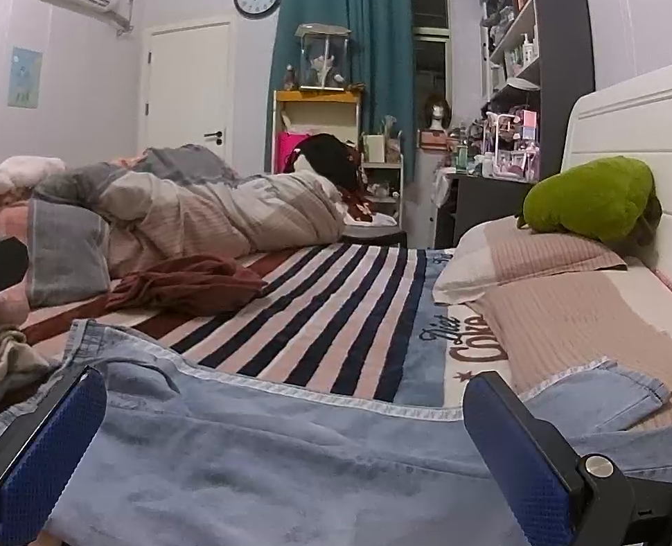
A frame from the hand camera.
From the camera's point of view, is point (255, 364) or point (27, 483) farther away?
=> point (255, 364)
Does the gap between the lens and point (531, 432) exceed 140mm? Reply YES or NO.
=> NO
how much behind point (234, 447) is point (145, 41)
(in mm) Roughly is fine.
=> 2879
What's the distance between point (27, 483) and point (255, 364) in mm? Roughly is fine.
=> 581
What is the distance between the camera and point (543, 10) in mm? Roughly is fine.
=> 1361
